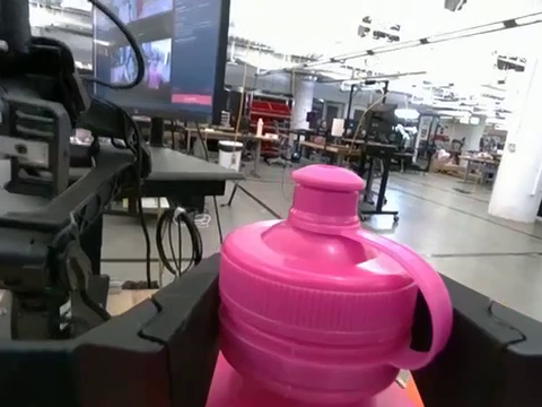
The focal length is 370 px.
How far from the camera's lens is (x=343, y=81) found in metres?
6.091

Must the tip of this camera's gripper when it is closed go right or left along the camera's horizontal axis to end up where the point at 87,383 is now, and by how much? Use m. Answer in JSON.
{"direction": "left", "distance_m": 0.031}

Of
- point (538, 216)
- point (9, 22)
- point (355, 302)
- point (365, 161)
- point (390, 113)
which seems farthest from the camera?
point (538, 216)

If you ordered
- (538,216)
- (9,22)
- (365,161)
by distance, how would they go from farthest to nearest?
(538,216), (365,161), (9,22)

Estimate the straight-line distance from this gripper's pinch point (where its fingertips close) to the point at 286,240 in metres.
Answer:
0.029

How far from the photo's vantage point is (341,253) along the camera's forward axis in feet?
0.257

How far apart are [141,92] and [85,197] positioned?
0.528 m

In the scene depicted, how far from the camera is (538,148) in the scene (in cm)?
525.7

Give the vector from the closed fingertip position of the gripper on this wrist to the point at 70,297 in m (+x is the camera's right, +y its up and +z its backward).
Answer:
(-0.244, -0.091, -0.316)

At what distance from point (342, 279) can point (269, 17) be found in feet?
20.993

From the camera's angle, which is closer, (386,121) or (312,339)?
(312,339)

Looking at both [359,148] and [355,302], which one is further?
[359,148]

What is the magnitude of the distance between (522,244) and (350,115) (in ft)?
10.045

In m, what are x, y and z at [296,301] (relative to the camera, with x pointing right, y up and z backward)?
(0.005, -0.019, -0.072)

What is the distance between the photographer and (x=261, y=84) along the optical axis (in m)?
6.143

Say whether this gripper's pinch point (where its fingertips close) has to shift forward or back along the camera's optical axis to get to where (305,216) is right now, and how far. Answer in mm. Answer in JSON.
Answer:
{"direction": "back", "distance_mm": 27}

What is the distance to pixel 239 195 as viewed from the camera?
5.207 meters

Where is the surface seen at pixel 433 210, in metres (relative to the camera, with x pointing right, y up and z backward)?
(2.443, -0.111, -5.520)

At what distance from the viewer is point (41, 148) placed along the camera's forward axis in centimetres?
21.5

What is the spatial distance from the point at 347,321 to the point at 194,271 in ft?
0.128

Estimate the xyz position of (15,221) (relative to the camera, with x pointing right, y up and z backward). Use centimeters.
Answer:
(-25.2, -1.7, -36.0)

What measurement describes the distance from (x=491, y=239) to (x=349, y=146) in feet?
6.859

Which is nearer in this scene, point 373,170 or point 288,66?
point 373,170

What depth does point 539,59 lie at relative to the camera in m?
5.131

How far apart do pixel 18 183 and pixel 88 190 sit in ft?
0.774

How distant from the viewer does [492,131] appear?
21.204 feet

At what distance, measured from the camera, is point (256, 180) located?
611.7 centimetres
